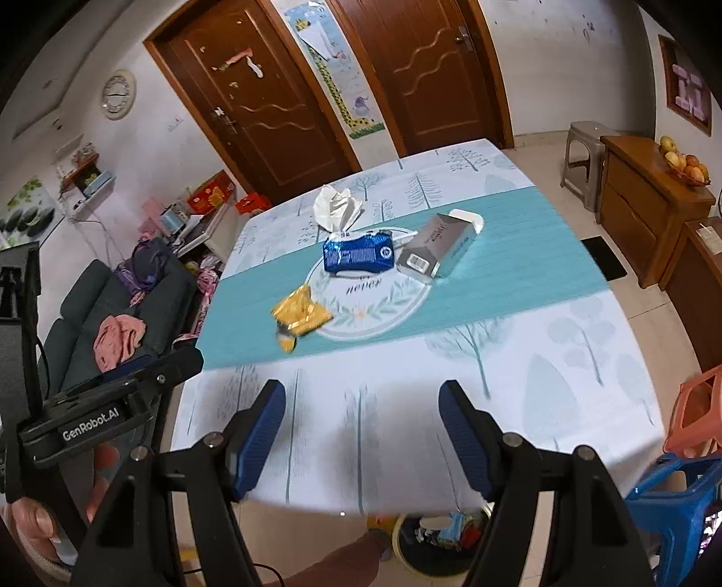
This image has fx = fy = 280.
Checking: how far is the surface at (142,270) from the surface at (597,267)?
approx. 2.22 m
Report the depth value at the surface at (415,339).
approx. 0.30 m
How far do you reckon the surface at (219,399) is from the surface at (134,207)?
approx. 2.70 m
How far back from the lens is the surface at (142,270)?
approx. 1.48 m
What distance separates the surface at (597,267) from the camera?
approx. 0.24 m
I'd like to know which is nearer the camera: the surface at (322,118) or the surface at (219,399).
the surface at (219,399)
What distance is there between the surface at (415,339) and the surface at (322,118)?
approx. 2.06 m
The surface at (134,207): more than 4 m from the lens or not? Write 1 for yes and 0 for no.
0
